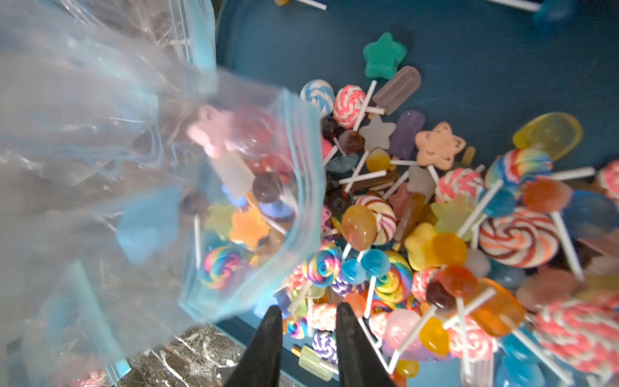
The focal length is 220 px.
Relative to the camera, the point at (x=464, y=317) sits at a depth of 9.9 cm.
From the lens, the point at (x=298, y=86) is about 15.7 cm away.
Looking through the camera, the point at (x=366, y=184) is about 13.2 cm away.
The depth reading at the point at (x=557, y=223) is 9.3 cm.
